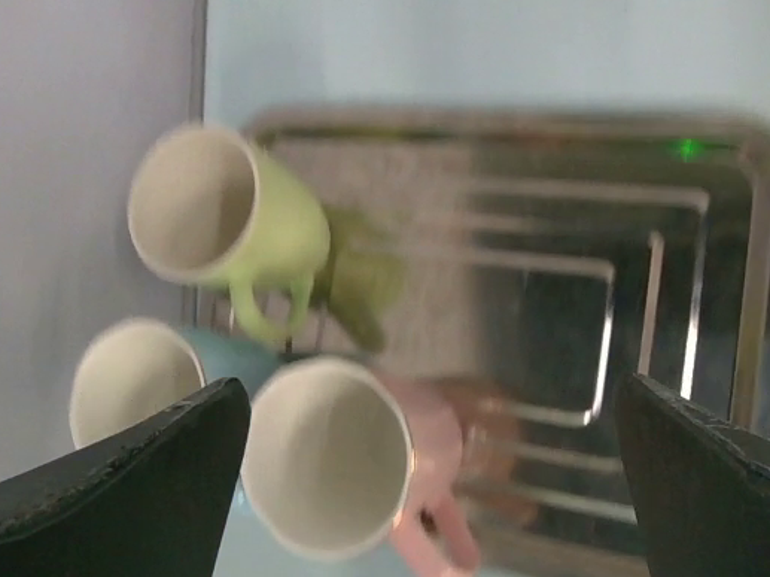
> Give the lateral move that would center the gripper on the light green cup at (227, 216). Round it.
Left by 13cm.
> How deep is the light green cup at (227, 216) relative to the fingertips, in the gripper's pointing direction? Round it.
22cm.
